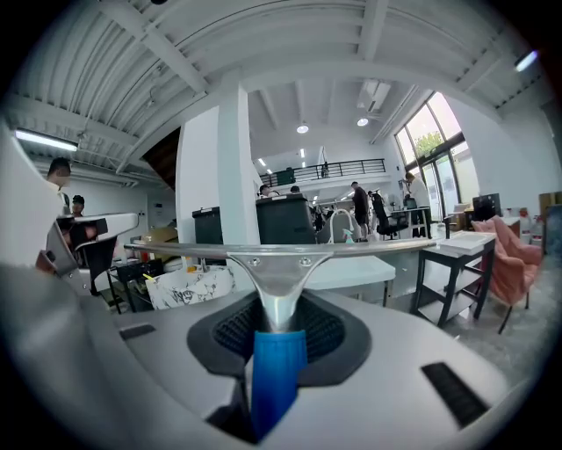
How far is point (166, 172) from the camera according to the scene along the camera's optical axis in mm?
2216

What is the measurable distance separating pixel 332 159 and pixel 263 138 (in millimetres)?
3518

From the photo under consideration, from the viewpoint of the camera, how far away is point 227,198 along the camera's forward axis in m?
0.941

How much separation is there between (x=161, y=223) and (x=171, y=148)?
266.5cm

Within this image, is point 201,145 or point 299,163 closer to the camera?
point 201,145

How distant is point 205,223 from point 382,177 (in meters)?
7.107

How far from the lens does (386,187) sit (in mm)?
5258

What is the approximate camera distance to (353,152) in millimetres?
5346

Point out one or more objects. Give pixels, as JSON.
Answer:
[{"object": "handle", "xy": [277, 370]}, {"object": "blade", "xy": [264, 250]}]

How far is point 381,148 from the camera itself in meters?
4.968

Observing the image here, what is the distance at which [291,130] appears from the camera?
18.557 ft

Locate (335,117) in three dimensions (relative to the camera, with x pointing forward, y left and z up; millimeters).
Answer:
(4749, -2438, 4721)

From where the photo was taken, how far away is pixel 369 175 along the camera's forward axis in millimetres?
5280

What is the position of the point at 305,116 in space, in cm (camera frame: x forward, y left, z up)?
(488.1, -109.4, 470.7)

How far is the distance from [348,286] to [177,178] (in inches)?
77.85

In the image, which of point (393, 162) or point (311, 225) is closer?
point (311, 225)

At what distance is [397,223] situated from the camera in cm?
204.5
